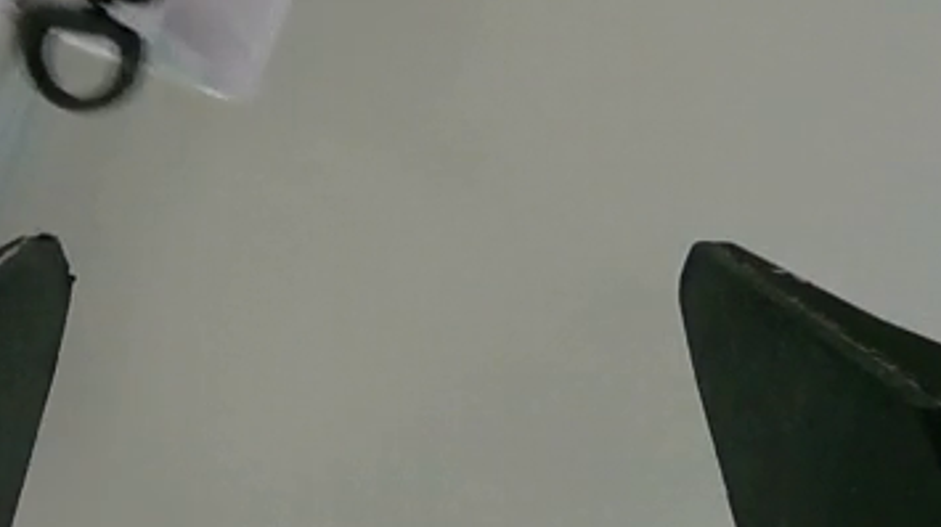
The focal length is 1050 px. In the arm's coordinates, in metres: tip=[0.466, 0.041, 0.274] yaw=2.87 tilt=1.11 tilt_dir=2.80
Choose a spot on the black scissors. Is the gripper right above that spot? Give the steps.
Black scissors: pixel (43, 11)
Going straight down, the gripper lands: left of the picture
Error right in the picture ≈ 0.093 m
Error up in the picture ≈ -0.113 m
Picture right, in the arm's axes = (cos(yaw), sin(yaw)) = (cos(2.87), sin(2.87)) = (-0.963, 0.268)
Picture up, in the arm's axes = (-sin(yaw), cos(yaw)) = (-0.268, -0.963)
Move = error right × picture right + error up × picture up = 0.093 × (-0.963, 0.268) + (-0.113) × (-0.268, -0.963) = (-0.059, 0.134) m
Target = tip + move = (0.466, 0.041) + (-0.059, 0.134) = (0.407, 0.175) m
Distance to move = √((-0.059)² + 0.134²) = 0.146 m
Lined up (within 0.02 m)? 0.146 ≥ 0.02, so no
